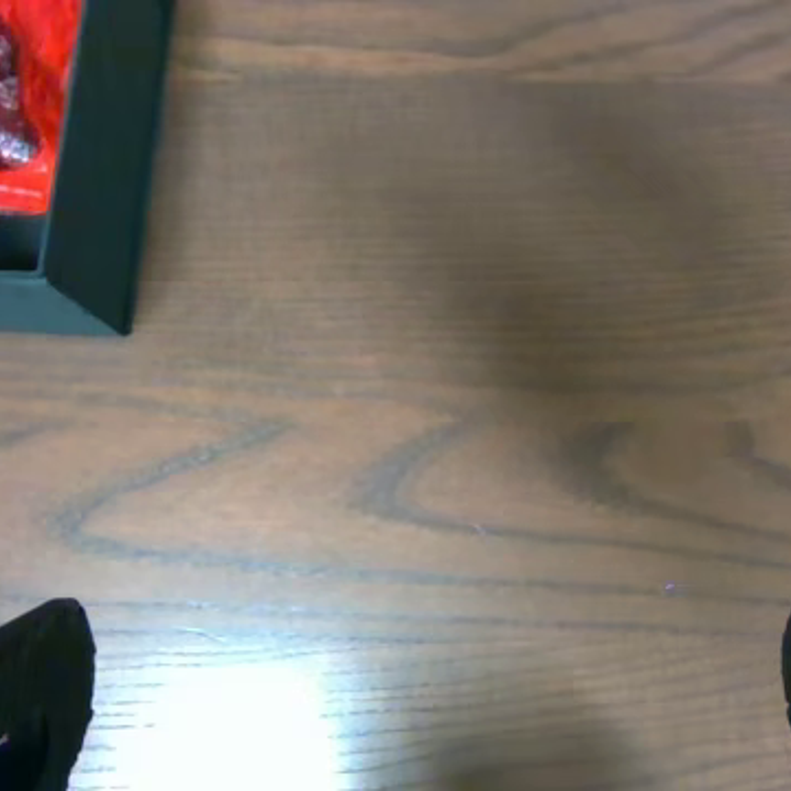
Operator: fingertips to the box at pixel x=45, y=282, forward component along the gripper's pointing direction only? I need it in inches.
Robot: 7.0 inches more.
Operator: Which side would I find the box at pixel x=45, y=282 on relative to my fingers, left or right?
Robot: That's left.
